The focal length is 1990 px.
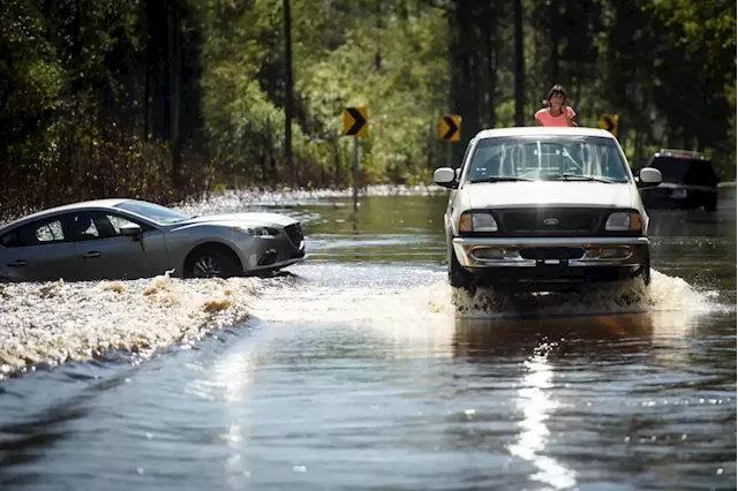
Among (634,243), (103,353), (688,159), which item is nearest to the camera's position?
(103,353)

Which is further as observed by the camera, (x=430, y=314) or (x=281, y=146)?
(x=281, y=146)

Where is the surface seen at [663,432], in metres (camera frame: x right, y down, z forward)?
(1.57, 1.00, 10.59)

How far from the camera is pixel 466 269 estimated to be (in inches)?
701

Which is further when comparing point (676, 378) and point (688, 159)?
point (688, 159)

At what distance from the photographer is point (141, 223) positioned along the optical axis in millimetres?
22922

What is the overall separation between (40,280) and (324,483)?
1447 centimetres

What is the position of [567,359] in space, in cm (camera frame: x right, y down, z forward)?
(142, 81, 1423)

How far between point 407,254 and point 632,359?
14422 millimetres

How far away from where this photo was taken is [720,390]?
1241 centimetres

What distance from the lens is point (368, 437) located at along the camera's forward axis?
34.4ft

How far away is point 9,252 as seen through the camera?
2341cm

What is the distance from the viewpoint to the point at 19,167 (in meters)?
37.9

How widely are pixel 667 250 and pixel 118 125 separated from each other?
2474cm

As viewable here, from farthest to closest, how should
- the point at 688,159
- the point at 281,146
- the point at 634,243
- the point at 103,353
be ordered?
the point at 281,146
the point at 688,159
the point at 634,243
the point at 103,353

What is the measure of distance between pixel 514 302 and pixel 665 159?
88.0 ft

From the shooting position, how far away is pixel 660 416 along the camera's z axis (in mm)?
11195

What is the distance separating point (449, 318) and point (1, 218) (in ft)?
59.4

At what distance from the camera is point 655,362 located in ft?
46.0

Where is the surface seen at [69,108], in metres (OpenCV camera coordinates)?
(-6.94, -3.17, 46.19)

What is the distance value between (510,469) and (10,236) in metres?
15.0

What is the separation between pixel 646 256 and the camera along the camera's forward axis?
18.0 m

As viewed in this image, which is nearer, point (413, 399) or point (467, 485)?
point (467, 485)
